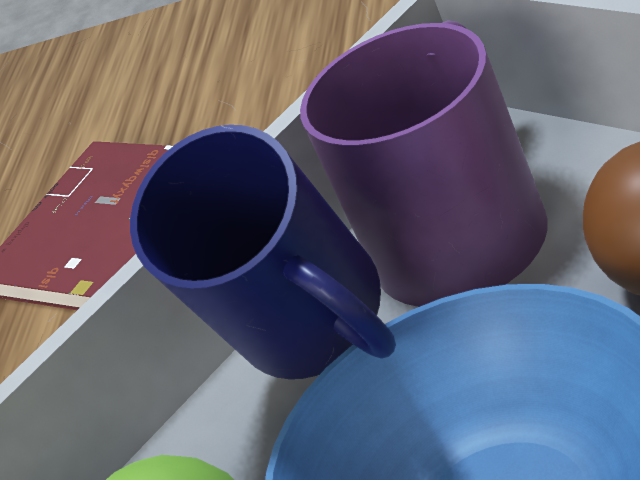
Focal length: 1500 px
### What's the spatial distance between the spot at x=575, y=239 and the mug at x=228, y=224 in m?
It's about 0.160m.

### depth from camera for the mug at x=228, y=224
Report lengths in m.
Looks like 0.635m.

### Is the spot at x=405, y=339 farther from the camera than the spot at x=503, y=53?
No.

